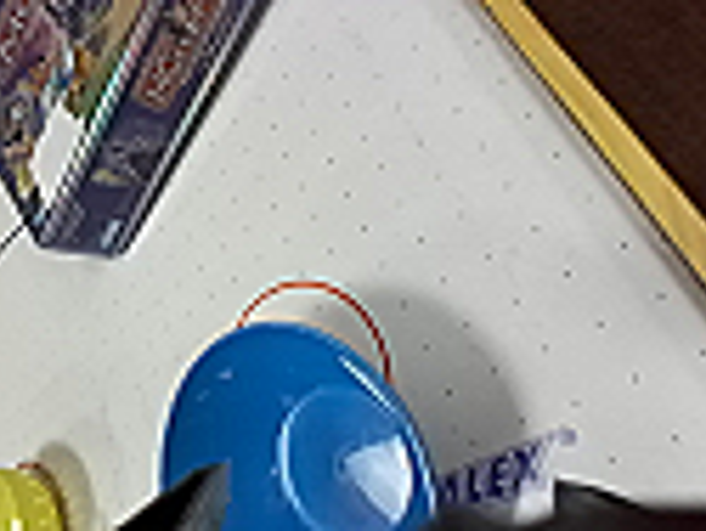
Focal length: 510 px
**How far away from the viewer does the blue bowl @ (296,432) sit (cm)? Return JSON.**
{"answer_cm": 29.4}

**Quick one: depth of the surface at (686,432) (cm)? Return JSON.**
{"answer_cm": 20.8}

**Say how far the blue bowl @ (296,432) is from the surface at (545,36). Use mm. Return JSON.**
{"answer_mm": 239}

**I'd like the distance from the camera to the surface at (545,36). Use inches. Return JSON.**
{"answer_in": 9.3}

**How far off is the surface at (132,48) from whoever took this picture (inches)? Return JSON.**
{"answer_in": 12.3}

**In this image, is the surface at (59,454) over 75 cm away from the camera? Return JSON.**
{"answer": false}

